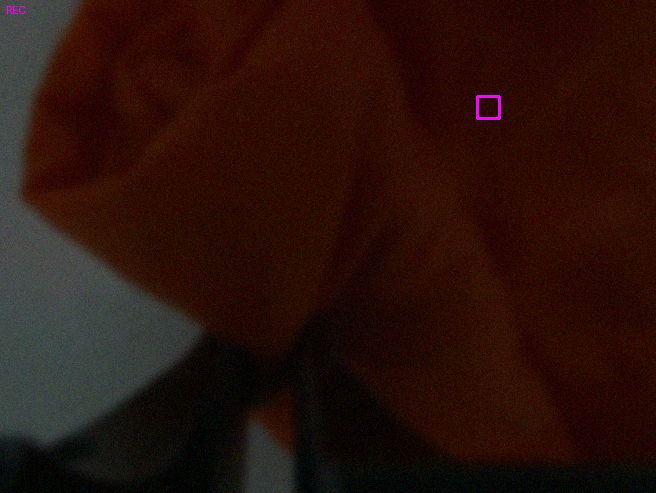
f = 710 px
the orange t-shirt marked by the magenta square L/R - right
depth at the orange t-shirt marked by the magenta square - 15.2 cm
